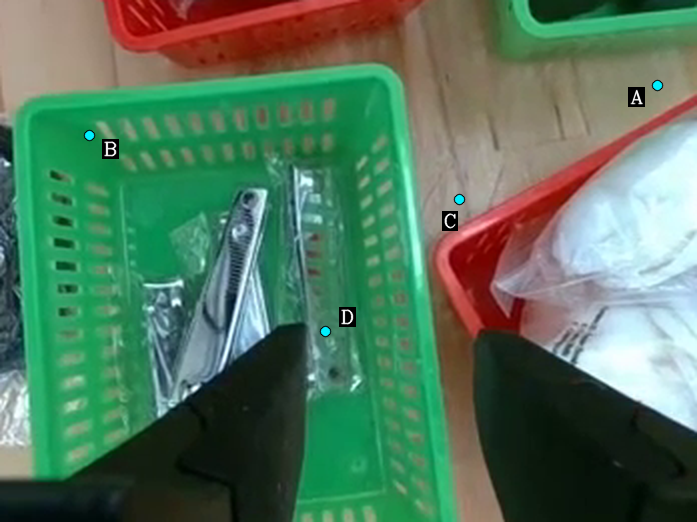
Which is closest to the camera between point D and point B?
point B
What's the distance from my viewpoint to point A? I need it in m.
0.256
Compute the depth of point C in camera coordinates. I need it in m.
0.247
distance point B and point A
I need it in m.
0.212
